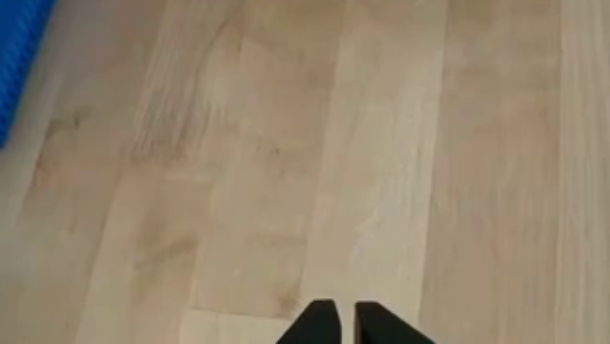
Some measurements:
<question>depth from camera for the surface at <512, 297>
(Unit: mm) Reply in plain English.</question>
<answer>Measured from the camera, the surface at <512, 297> is 221 mm away.</answer>
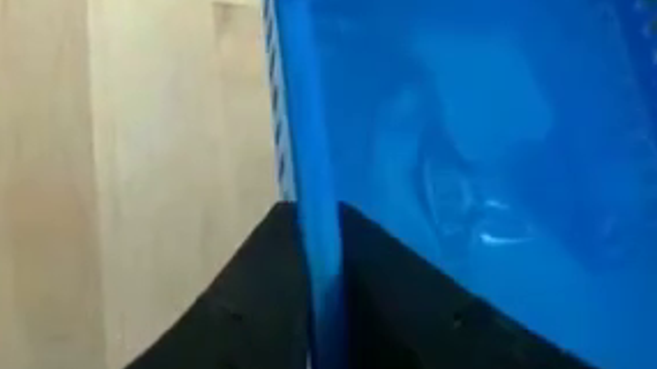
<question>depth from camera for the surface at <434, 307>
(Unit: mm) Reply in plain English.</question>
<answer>Measured from the camera, the surface at <434, 307> is 75 mm away.</answer>
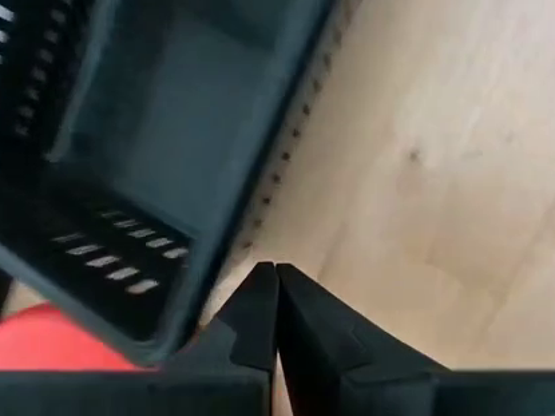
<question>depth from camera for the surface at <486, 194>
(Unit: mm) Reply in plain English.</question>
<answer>Measured from the camera, the surface at <486, 194> is 121 mm away.</answer>
